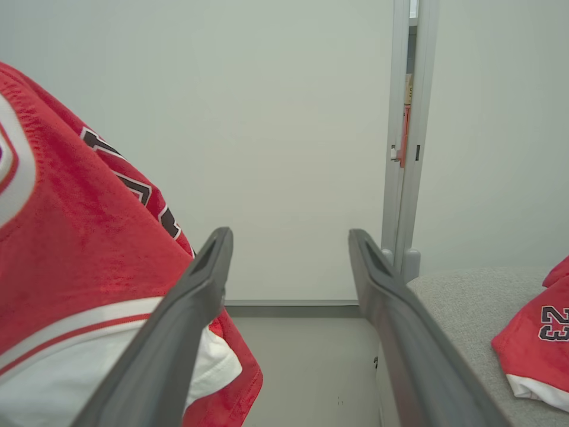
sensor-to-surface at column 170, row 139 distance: 68.5 centimetres
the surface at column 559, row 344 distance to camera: 26.3 centimetres
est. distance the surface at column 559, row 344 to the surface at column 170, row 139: 73.8 centimetres
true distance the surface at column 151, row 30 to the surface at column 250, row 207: 44.4 centimetres
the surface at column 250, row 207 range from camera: 73.1 centimetres
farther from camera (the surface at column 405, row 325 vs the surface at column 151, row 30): the surface at column 151, row 30
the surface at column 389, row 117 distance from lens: 63.4 centimetres
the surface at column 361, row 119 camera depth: 64.0 centimetres
